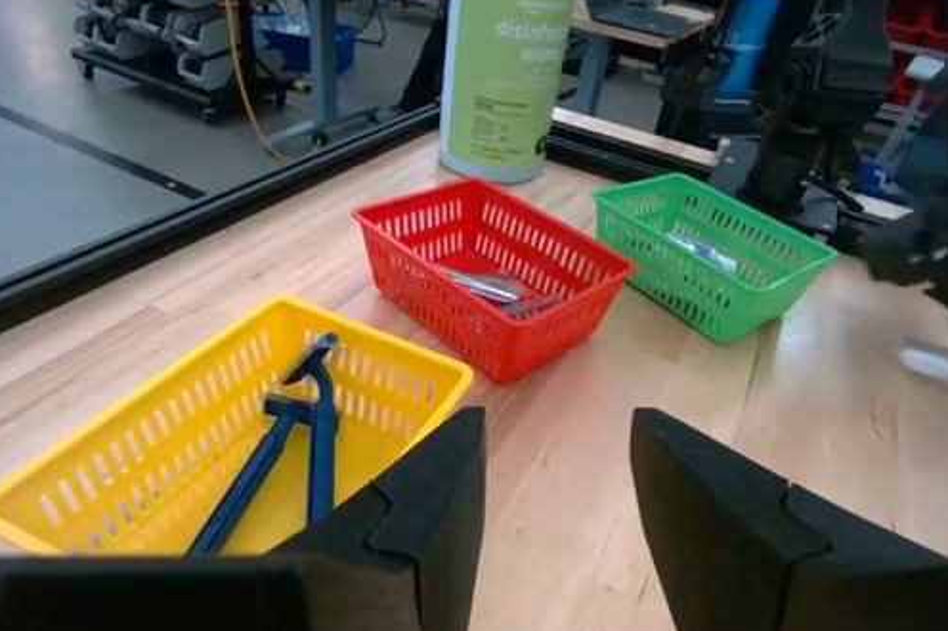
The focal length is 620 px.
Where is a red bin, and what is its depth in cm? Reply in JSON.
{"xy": [459, 228], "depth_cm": 46.3}
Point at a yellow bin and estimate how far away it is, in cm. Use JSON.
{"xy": [115, 496], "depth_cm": 24.4}
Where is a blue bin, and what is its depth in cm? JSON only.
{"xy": [285, 41], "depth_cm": 299.6}
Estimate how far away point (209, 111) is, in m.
2.716
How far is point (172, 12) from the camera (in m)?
2.576
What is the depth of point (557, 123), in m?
0.716
